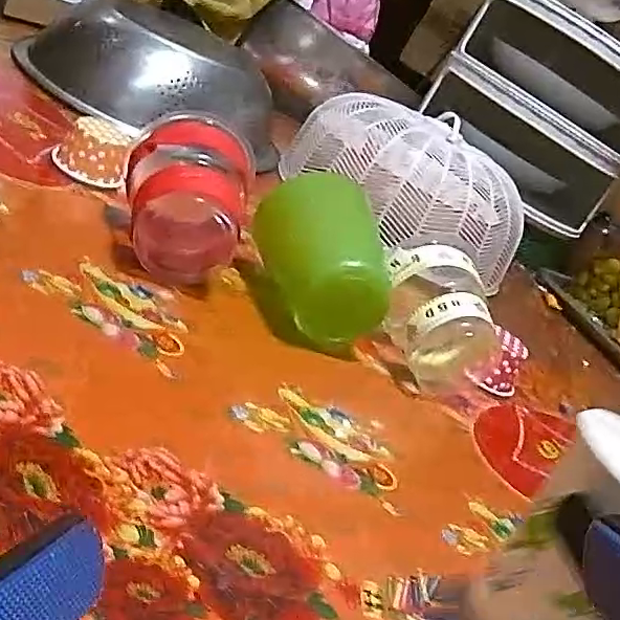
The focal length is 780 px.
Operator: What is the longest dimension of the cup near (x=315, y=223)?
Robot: Best guess, 10 centimeters.
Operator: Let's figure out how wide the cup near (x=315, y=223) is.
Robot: roughly 6 centimeters
